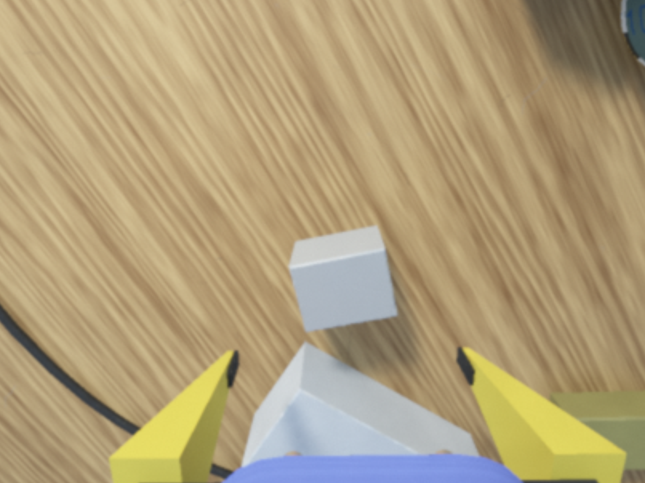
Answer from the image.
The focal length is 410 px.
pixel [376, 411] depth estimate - 9.1 in
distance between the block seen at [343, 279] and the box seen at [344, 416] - 2.9 in
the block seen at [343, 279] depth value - 7.7 in
